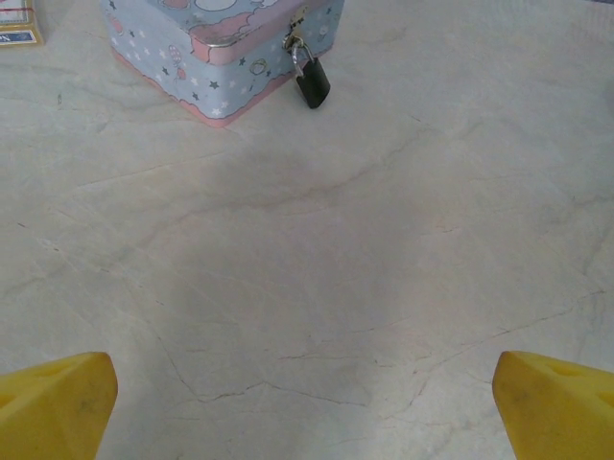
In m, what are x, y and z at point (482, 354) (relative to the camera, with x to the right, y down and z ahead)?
(0.117, 0.079, 0.242)

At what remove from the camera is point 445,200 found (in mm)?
299

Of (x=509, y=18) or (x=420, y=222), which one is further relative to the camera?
(x=509, y=18)

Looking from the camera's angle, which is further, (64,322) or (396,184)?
(396,184)

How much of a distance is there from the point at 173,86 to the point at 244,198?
0.106 m

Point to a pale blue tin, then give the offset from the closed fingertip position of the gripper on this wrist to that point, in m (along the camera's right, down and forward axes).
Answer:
(193, 49), offset (-0.069, -0.151, 0.144)

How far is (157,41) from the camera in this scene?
0.841 ft

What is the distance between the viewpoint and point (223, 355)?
8.40 inches

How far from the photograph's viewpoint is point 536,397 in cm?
7.8

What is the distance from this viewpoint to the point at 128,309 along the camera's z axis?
0.708ft

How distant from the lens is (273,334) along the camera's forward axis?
0.734ft

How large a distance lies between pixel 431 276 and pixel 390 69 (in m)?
0.217

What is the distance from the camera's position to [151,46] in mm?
265

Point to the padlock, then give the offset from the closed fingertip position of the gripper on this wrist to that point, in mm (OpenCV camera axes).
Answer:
[313, 84], offset (9, -155, 214)

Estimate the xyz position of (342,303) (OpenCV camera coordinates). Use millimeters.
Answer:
(26, 46, 241)

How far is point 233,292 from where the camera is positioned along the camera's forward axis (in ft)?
0.760

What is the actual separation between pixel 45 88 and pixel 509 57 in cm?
45.5

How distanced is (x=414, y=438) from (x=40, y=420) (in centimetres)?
19.8

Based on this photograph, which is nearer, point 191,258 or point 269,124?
point 191,258
